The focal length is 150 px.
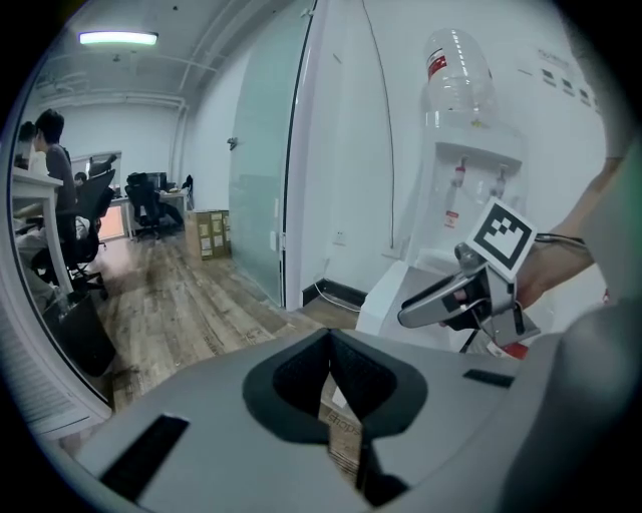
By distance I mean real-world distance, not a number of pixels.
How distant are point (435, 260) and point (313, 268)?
604mm

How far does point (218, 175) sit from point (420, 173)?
2050 millimetres

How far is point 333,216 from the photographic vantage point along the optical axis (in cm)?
82.8

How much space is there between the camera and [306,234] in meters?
0.72

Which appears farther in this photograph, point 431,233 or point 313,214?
point 313,214

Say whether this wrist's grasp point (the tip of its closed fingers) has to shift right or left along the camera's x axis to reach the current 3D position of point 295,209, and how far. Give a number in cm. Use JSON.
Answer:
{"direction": "left", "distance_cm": 13.1}

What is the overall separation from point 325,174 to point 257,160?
0.40 m

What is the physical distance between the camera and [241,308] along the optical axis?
2.461 feet

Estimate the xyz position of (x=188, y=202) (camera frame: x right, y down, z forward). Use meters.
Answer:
(-2.741, -1.073, 2.350)

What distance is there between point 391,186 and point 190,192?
3588mm

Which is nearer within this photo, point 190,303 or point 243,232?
point 190,303

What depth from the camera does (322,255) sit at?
87.8cm

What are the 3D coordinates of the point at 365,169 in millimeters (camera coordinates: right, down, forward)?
(201, -421, 667)

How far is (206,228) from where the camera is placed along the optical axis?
1.23 metres

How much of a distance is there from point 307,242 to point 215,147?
201.4 centimetres

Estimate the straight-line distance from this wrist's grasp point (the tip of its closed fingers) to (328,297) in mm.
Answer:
854

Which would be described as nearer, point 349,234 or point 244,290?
point 349,234

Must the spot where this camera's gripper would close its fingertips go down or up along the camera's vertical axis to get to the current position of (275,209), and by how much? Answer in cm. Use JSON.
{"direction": "up", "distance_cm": 26.1}

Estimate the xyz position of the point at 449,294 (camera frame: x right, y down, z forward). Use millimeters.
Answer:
(146, 45, 144)

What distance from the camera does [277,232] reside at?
667 millimetres

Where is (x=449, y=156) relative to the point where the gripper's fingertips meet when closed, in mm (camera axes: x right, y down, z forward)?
(331, -323, 185)

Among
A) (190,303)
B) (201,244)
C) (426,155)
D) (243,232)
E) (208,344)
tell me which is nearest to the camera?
(426,155)

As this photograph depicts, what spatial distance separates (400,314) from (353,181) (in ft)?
2.31

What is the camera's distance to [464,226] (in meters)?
0.33

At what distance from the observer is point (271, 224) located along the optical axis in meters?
0.69

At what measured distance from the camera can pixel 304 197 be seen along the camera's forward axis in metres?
0.64

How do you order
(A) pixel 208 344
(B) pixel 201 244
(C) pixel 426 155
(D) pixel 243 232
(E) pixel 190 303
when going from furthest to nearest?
(B) pixel 201 244
(D) pixel 243 232
(E) pixel 190 303
(A) pixel 208 344
(C) pixel 426 155
